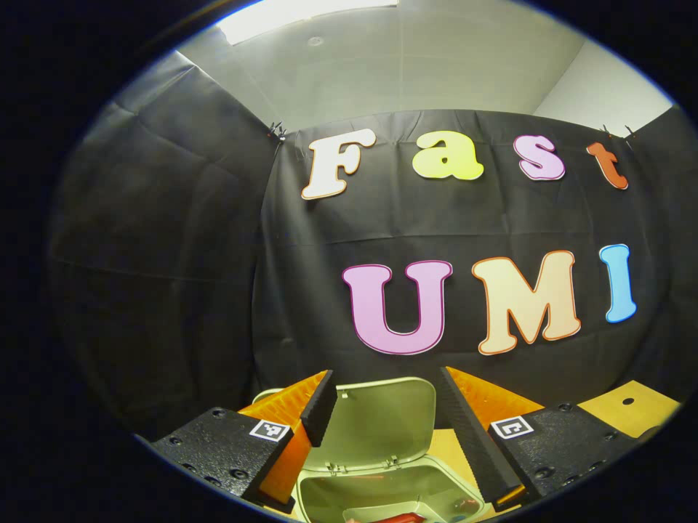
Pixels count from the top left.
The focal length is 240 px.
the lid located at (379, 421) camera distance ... 0.162 meters
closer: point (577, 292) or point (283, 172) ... point (577, 292)
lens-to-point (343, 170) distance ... 0.694 meters
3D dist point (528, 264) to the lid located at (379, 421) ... 0.567 meters
